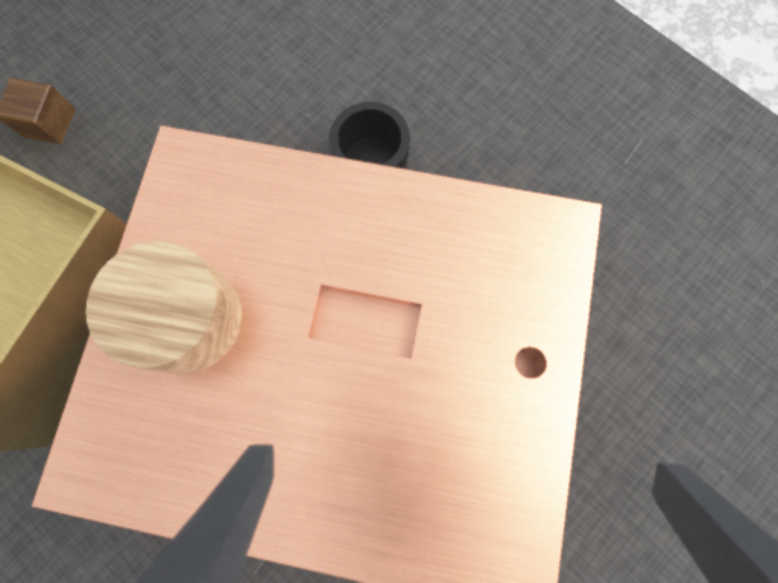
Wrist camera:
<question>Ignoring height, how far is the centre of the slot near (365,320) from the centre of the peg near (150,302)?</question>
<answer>~3 in.</answer>
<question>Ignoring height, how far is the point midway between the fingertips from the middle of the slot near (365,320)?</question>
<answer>~2 in.</answer>
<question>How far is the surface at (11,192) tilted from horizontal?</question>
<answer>~0°.</answer>
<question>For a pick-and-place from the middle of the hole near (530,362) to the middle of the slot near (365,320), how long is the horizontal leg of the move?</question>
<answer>~3 in.</answer>
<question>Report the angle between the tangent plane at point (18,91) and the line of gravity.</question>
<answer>~90°.</answer>
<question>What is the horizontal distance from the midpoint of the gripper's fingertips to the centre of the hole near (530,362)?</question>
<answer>~2 in.</answer>
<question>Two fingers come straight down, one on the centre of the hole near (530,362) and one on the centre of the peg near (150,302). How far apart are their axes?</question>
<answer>~6 in.</answer>
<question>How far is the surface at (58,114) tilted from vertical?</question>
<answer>~0°.</answer>
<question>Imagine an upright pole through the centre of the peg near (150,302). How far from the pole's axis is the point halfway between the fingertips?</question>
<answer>~4 in.</answer>
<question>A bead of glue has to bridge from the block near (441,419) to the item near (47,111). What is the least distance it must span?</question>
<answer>~4 in.</answer>
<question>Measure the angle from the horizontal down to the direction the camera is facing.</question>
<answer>~77°.</answer>
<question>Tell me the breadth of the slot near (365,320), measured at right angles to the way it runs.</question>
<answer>~1 in.</answer>
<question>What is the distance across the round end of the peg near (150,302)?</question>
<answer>~2 in.</answer>
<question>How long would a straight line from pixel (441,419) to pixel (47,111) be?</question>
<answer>~11 in.</answer>
